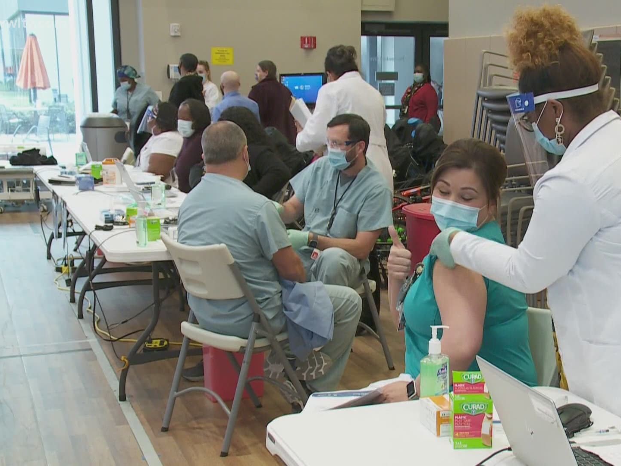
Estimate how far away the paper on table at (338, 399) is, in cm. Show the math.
Edges: (309, 396), (373, 390)
Physical size: about 16.1 cm
Size in the image = sqrt((373 - 309)^2 + (396 - 390)^2) = 64 px
Focal length: about 800 px
Distance from the camera = focal length * physical size / size in the image = 800 * 16.1 / 64 = 201.3 cm
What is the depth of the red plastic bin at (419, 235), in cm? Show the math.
Edges: (406, 204), (413, 269)
Physical size: about 35.5 cm
Size in the image = sqrt((413 - 406)^2 + (269 - 204)^2) = 65 px
Distance from the camera = focal length * physical size / size in the image = 800 * 35.5 / 65 = 436.9 cm
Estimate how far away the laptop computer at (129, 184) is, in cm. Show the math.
Edges: (116, 161), (142, 202)
Physical size: about 29.2 cm
Size in the image = sqrt((142 - 116)^2 + (202 - 161)^2) = 49 px
Distance from the camera = focal length * physical size / size in the image = 800 * 29.2 / 49 = 476.7 cm
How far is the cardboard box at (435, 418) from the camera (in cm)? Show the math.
Edges: (438, 395), (438, 437)
Physical size: about 9.0 cm
Size in the image = 437 - 395 = 42 px
Distance from the camera = focal length * physical size / size in the image = 800 * 9.0 / 42 = 171.4 cm
